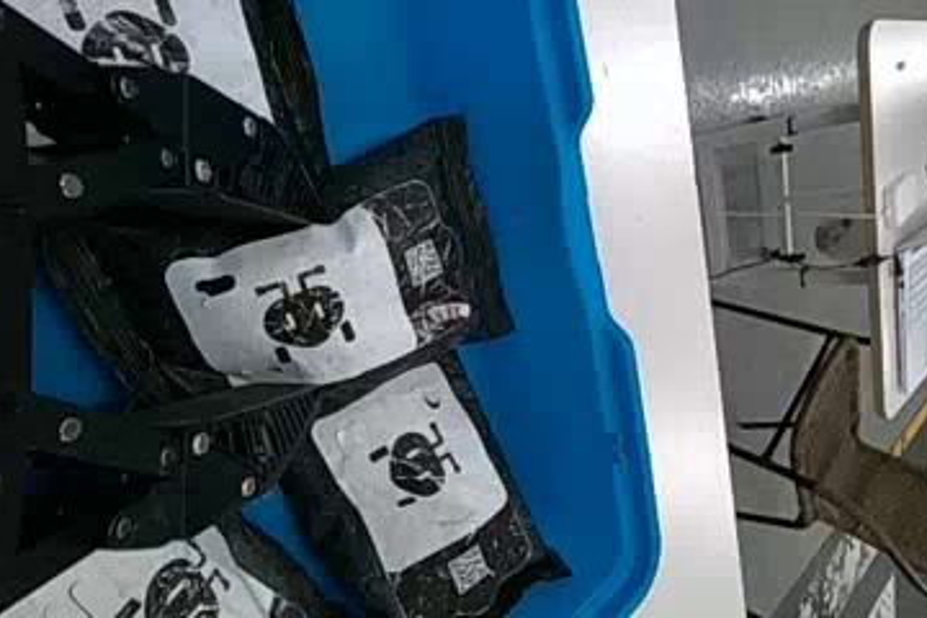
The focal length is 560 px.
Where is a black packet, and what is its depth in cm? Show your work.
Pixel: (397, 482)
Endpoints: (319, 554), (504, 457)
Size in the image = √((504 - 319)² + (554 - 457)²) = 209 px
Actual size ≈ 7.8 cm
Distance = focal length × actual size / size in the image = 560 × 7.8 / 209 = 20.9 cm
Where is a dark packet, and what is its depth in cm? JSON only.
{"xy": [225, 572], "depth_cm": 17.7}
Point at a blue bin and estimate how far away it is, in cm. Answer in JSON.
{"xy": [418, 60], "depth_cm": 22.7}
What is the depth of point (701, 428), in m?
0.412
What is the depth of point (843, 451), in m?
1.619
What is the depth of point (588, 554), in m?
0.250
